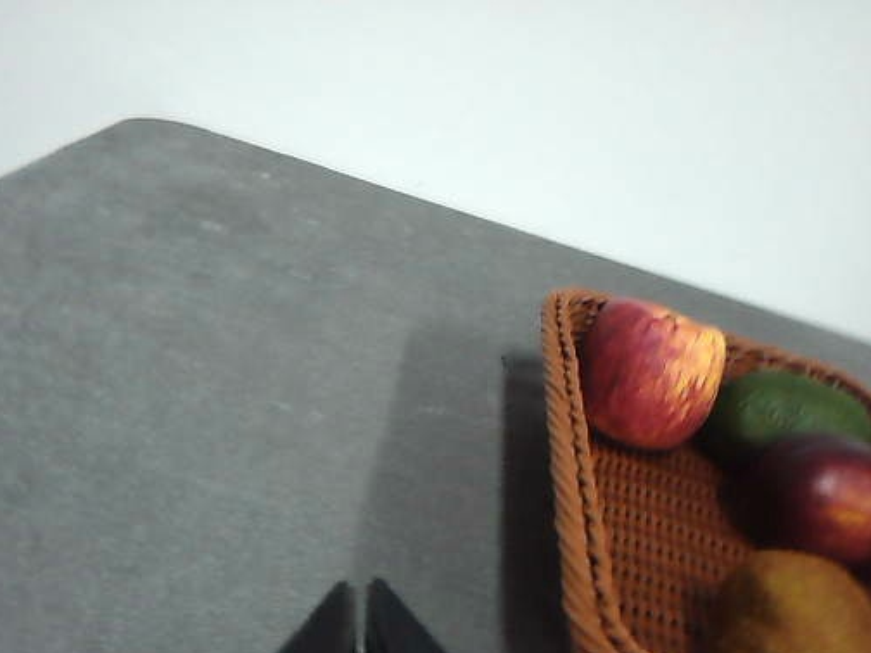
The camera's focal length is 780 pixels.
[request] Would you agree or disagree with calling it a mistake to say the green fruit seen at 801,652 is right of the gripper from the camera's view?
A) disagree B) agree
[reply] A) disagree
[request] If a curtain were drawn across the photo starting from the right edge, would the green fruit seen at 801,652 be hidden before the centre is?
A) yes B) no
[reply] A) yes
